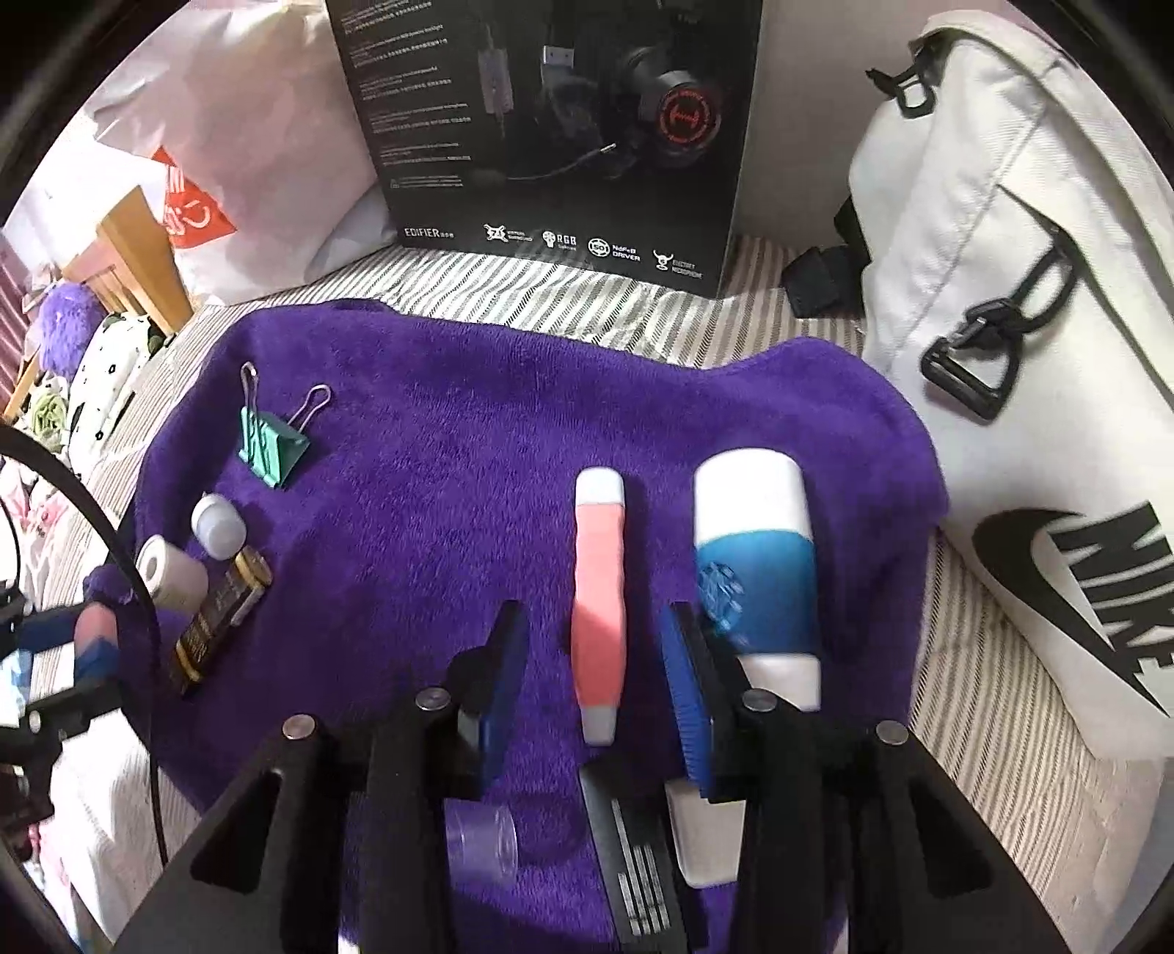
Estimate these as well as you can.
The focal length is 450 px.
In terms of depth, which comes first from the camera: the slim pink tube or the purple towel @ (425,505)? the slim pink tube
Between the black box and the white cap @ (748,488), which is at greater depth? the black box
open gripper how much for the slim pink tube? 1.5 cm
